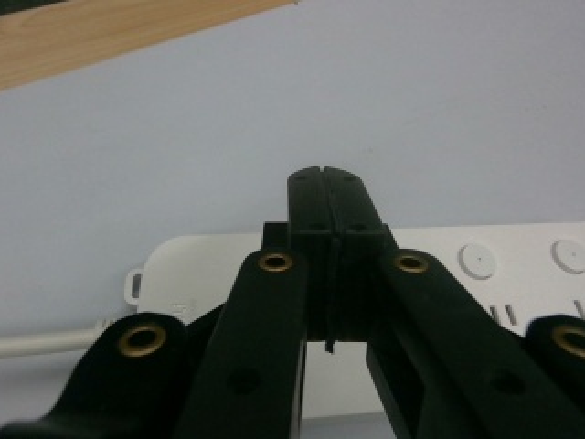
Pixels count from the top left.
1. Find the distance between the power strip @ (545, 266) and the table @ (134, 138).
About 20.7 centimeters
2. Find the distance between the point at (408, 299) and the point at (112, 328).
About 4.9 centimeters
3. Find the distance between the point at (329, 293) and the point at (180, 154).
About 15.2 centimeters
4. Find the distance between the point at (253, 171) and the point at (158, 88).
About 8.1 centimeters
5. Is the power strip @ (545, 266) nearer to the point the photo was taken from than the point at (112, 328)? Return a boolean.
False
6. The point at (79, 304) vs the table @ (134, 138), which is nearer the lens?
The point at (79, 304)
